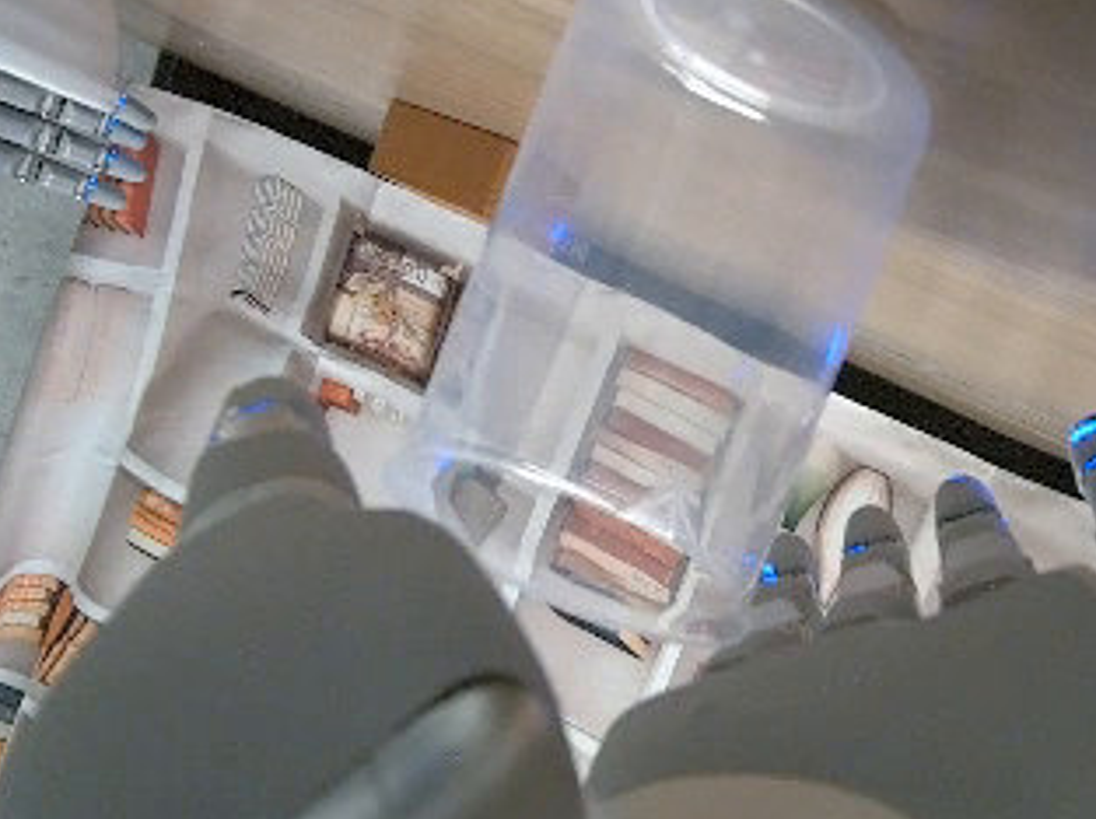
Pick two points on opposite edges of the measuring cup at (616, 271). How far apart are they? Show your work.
Physical size ≈ 6.8 cm
Opposite edges: (495, 222), (838, 362)
Apparent size = sqrt((838 - 495)^2 + (362 - 222)^2) = 370 px
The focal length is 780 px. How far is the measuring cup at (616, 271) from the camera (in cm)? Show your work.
Depth = focal length * physical size / apparent size = 780 * 6.8 / 370 = 14.3 cm
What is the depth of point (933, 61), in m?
0.125
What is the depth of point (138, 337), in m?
0.887
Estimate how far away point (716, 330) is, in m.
0.133
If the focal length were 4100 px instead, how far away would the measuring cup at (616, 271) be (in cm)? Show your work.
Depth = focal length * physical size / apparent size = 4100 * 6.8 / 370 = 75.4 cm
